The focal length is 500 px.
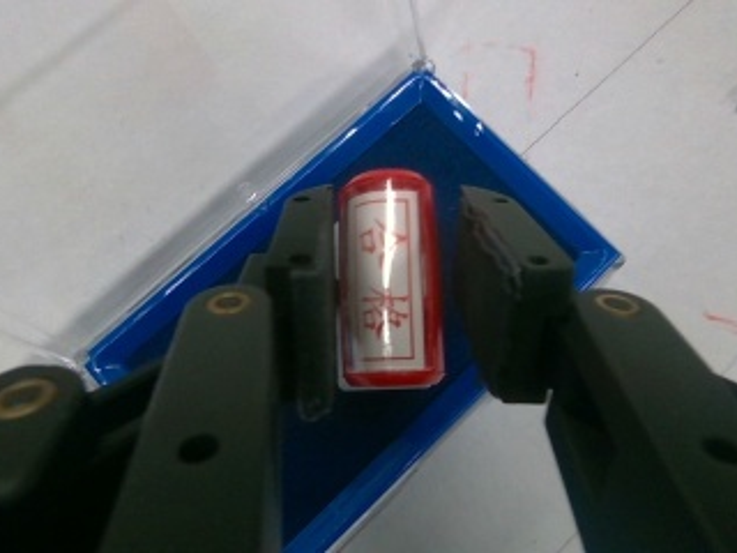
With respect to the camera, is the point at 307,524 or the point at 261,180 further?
the point at 261,180

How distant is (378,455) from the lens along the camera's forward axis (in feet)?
0.442

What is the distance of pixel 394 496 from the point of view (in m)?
0.147

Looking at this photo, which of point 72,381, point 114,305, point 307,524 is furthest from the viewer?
point 114,305

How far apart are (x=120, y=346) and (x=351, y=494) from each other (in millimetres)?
75

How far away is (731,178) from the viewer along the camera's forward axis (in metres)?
0.166

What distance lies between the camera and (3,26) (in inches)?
6.73

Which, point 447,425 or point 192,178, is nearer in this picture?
point 447,425

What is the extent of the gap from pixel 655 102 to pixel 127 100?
0.179 m

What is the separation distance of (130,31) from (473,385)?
16.4cm

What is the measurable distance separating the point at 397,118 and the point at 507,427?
0.325ft

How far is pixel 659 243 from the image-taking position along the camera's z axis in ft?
0.531

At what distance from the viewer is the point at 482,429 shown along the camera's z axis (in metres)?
0.151

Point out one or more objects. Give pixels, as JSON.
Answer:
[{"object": "red cylindrical stamp", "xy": [392, 282]}, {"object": "shallow blue case", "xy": [551, 224]}]

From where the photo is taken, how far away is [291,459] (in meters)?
0.134

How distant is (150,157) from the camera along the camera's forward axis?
0.537ft

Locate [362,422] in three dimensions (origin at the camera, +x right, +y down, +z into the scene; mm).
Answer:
(-2, 40, 136)

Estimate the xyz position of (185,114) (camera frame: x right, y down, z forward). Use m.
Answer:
(-0.062, -0.055, 0.167)
